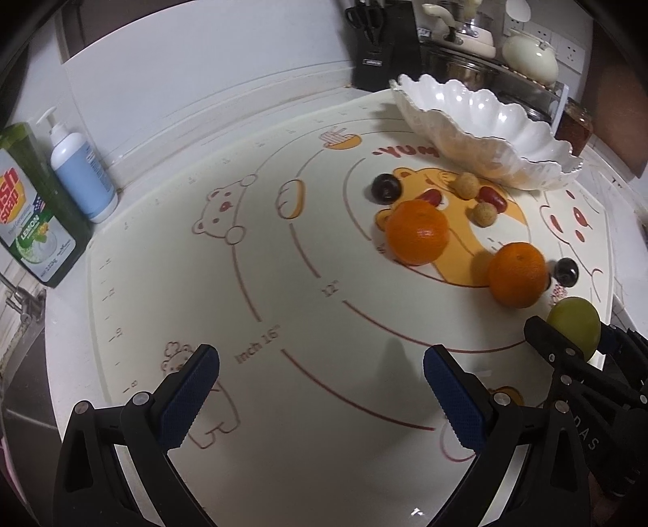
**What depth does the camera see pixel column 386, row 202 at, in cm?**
The range from the camera to pixel column 386, row 202 is 20.0 centimetres.

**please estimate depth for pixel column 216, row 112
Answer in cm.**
Measured from the camera, pixel column 216, row 112 is 31.4 centimetres away.

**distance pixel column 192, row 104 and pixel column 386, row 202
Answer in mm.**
The estimated distance from pixel column 386, row 202 to pixel column 192, row 104 is 342 millimetres.

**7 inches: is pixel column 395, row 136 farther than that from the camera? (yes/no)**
yes

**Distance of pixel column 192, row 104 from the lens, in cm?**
Pixel column 192, row 104 sits 28.6 centimetres from the camera.

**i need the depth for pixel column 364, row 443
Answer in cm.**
From the viewpoint of this photo, pixel column 364, row 443 is 11.1 centimetres away.

